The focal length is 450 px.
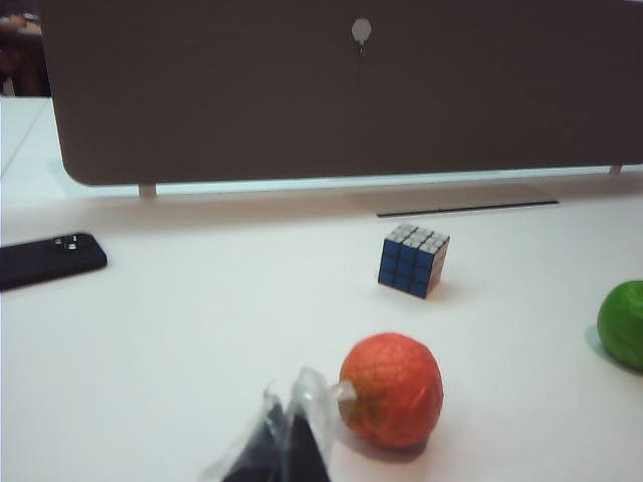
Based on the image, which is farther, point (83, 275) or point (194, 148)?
point (194, 148)

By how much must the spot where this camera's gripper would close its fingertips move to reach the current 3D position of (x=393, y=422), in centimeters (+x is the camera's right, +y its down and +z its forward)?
(4.9, 7.4, 19.0)

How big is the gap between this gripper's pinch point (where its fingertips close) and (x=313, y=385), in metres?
0.271

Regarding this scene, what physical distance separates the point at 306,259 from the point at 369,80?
330 millimetres

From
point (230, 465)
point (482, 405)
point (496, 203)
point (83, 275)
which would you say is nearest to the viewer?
point (230, 465)

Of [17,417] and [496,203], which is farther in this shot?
[496,203]

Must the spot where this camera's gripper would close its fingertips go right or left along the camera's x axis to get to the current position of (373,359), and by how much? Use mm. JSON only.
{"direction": "right", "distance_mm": 37}

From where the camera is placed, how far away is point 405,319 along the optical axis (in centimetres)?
45.9

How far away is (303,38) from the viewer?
0.647 meters

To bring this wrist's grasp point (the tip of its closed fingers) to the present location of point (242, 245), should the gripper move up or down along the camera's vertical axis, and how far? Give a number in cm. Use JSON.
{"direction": "up", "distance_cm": 3.4}

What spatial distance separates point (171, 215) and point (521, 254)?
482mm

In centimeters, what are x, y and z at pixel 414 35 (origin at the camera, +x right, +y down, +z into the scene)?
(13.0, -31.9, 70.7)

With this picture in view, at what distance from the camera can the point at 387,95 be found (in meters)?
0.738

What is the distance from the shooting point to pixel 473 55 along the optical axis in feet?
2.501

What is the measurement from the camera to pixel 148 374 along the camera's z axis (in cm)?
36.2

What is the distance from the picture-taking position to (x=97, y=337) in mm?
393

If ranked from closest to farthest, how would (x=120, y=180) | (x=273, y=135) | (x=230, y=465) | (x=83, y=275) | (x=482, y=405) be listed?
(x=230, y=465), (x=482, y=405), (x=83, y=275), (x=120, y=180), (x=273, y=135)

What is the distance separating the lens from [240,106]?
65.7 centimetres

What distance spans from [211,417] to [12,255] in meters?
0.306

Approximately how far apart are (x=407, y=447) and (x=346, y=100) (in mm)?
538

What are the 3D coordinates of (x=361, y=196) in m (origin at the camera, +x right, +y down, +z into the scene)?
(0.052, -0.078, 0.768)

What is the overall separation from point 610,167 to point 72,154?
3.592 ft

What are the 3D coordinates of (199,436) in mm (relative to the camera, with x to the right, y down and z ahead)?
(-90, 133, 315)

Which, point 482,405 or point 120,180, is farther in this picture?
point 120,180

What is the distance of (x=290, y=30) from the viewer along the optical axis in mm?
635

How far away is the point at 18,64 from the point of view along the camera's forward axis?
283.9 centimetres

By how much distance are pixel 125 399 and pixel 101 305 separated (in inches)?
5.12
